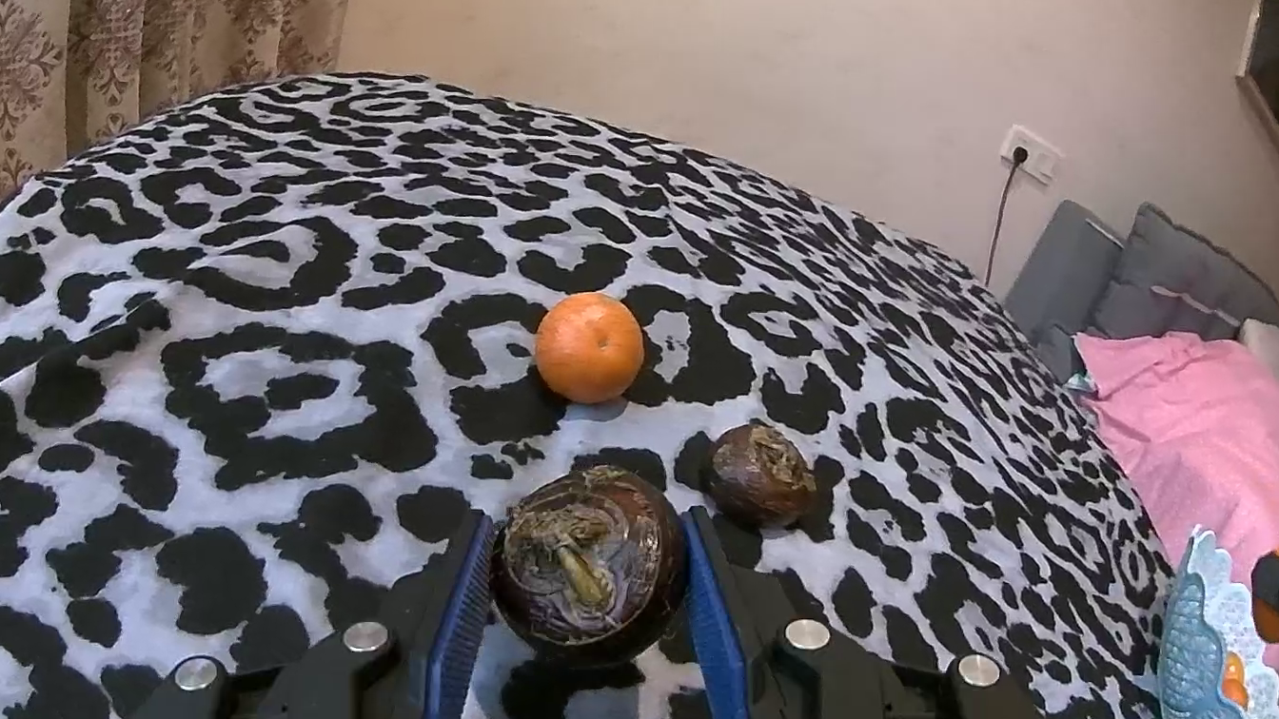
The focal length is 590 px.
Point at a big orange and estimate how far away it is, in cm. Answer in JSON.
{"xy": [589, 345], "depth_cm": 20.3}
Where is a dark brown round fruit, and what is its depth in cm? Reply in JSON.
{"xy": [589, 569], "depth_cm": 10.5}
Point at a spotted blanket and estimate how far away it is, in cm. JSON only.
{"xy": [224, 371], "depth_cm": 17.2}
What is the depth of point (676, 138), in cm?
110.8
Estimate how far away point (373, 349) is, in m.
0.203
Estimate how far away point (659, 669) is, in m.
0.147
